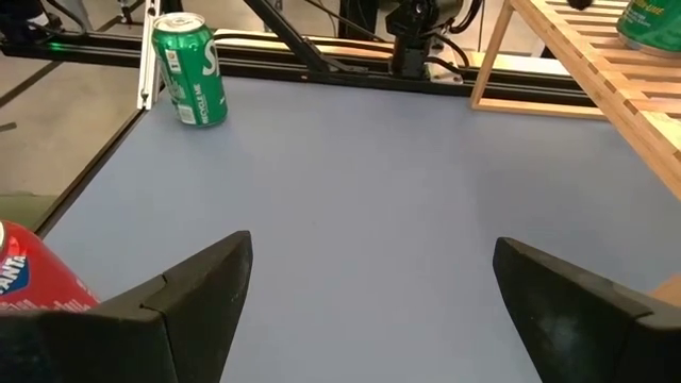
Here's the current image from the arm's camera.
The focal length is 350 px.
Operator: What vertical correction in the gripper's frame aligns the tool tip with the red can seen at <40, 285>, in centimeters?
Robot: down by 5.8 centimeters
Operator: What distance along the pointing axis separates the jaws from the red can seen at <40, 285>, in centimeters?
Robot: 6.1 centimeters
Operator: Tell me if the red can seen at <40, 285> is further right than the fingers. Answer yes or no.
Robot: no
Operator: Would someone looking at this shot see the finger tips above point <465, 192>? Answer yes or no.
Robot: no
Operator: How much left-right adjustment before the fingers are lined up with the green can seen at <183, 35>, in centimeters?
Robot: left by 18.2 centimeters
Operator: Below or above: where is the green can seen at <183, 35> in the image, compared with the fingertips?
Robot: above
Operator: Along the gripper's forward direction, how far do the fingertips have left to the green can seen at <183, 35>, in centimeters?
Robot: 30.3 centimeters
